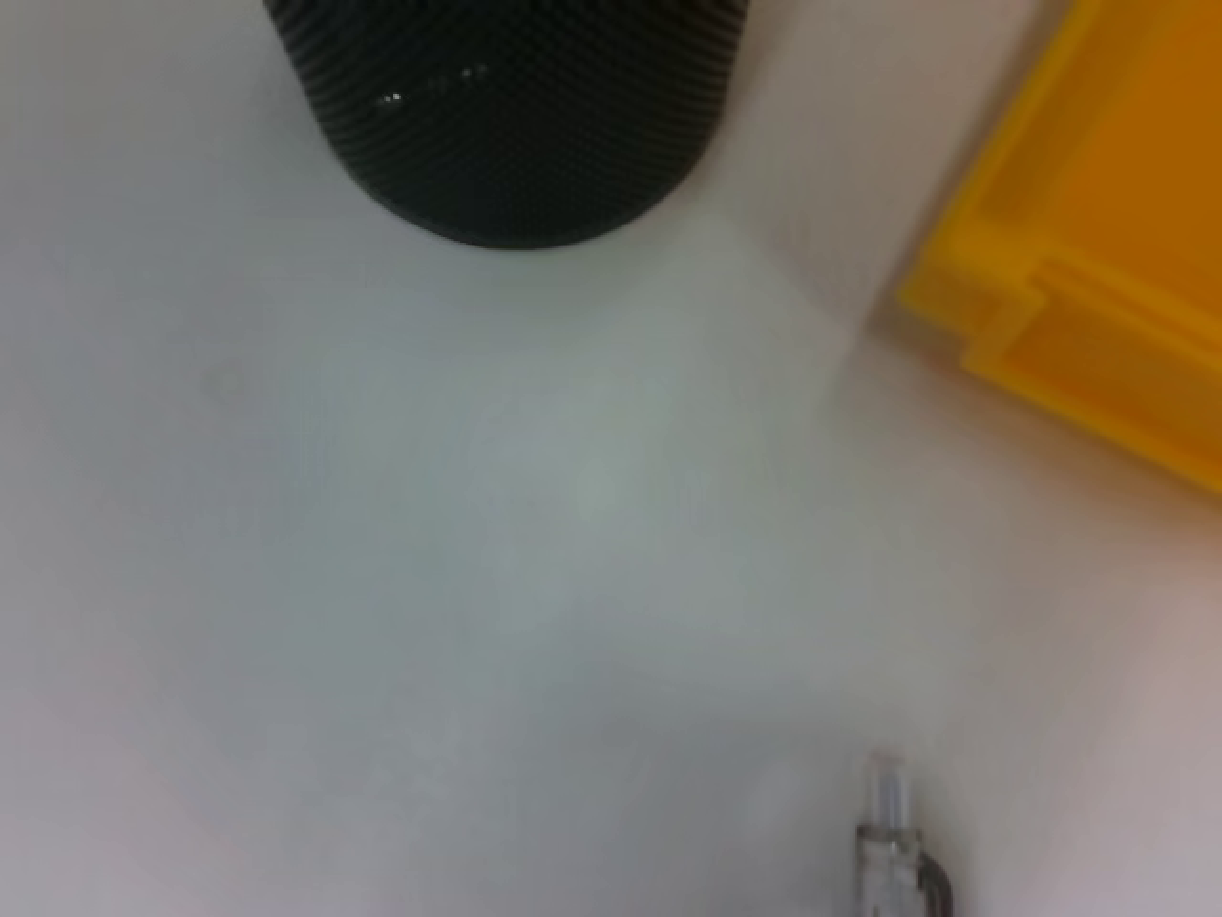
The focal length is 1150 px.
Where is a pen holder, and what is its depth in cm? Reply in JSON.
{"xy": [506, 115], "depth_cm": 16.3}
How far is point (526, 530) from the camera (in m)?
0.201
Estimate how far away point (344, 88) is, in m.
0.168
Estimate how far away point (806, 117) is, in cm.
21.7
